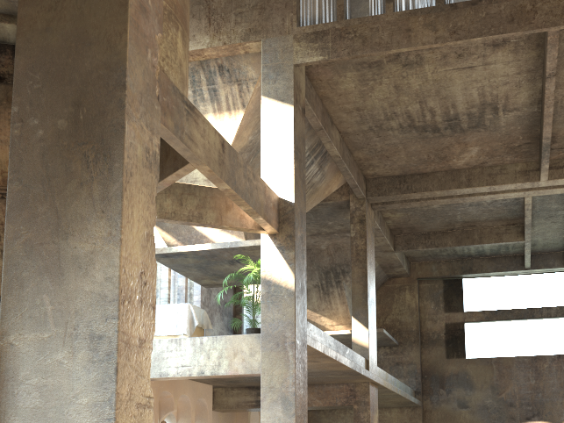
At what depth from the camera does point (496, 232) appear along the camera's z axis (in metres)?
25.1

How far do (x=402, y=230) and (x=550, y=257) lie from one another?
21.2ft

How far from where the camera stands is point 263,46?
14.6m

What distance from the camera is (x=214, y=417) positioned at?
68.3 feet

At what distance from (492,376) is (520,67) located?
15234 mm

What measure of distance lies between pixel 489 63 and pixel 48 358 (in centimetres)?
1162

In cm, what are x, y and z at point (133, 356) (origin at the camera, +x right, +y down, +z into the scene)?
(-121, 117, 623)

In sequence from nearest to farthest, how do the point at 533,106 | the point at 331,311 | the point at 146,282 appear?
the point at 146,282, the point at 533,106, the point at 331,311

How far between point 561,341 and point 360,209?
38465 mm

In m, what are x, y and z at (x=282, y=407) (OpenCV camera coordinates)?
(0.00, 3.22, 12.44)

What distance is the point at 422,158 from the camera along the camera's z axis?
19.8 m

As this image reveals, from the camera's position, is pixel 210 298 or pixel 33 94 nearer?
pixel 33 94

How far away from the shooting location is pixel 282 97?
14207 millimetres

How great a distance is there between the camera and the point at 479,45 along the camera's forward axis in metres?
14.7

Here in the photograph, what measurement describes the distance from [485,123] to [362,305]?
219 inches

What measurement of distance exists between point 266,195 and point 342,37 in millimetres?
3323

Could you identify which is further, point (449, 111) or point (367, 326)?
point (367, 326)

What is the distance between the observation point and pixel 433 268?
2912 cm

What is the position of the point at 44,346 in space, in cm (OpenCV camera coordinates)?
(-191, 108, 622)

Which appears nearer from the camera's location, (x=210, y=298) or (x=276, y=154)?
(x=276, y=154)

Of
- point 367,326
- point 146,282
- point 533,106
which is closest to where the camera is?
point 146,282

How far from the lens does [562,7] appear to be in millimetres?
13127

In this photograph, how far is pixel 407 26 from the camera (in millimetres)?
13882
